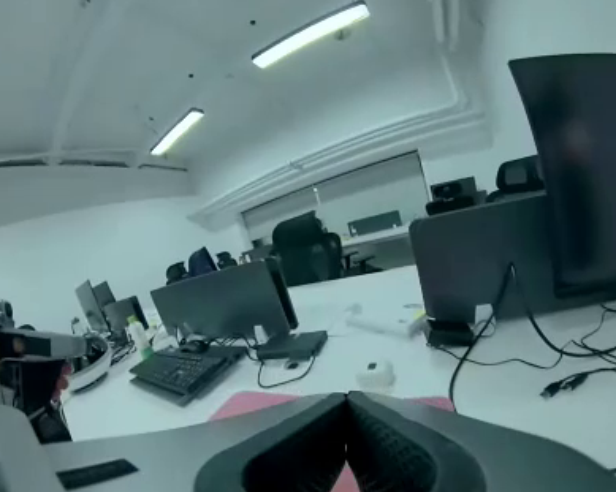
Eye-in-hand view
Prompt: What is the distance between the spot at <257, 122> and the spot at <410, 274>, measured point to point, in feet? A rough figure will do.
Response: 12 feet.

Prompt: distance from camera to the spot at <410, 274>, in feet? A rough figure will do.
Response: 3 feet.

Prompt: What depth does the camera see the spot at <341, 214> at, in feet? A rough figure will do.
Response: 13 feet.

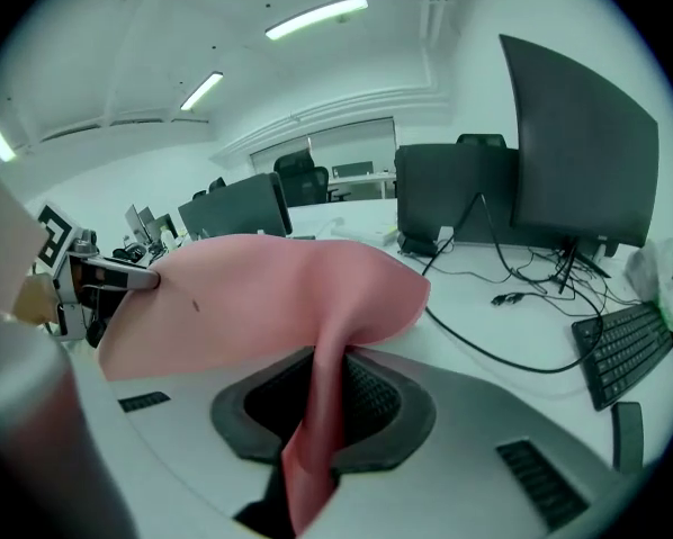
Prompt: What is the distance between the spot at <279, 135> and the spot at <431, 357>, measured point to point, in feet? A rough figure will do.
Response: 14 feet.

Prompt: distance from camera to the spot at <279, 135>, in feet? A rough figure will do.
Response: 9 feet.

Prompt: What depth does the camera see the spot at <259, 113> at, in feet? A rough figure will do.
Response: 8 feet.

